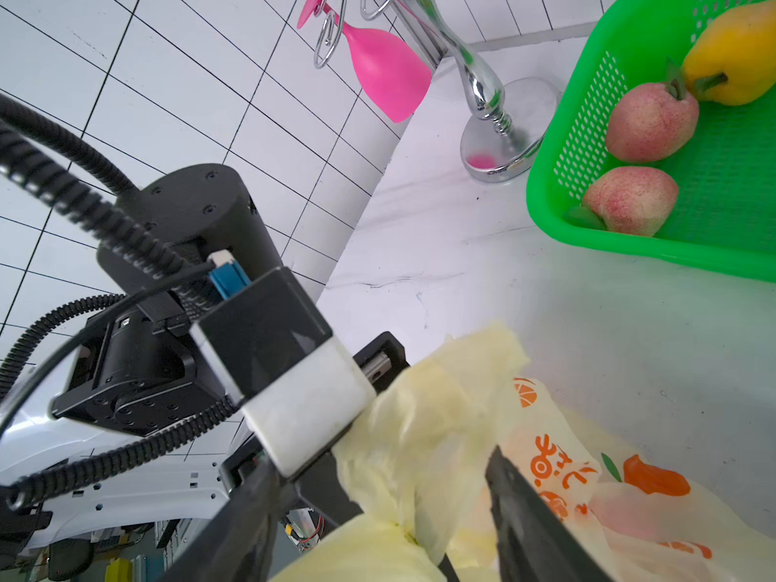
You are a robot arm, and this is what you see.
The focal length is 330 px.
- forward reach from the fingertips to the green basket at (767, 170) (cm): 23.7
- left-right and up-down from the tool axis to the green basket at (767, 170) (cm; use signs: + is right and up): 33.2, 4.8
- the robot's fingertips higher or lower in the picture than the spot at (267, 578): higher
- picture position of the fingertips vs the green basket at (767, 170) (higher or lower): lower
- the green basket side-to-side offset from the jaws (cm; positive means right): 33.2
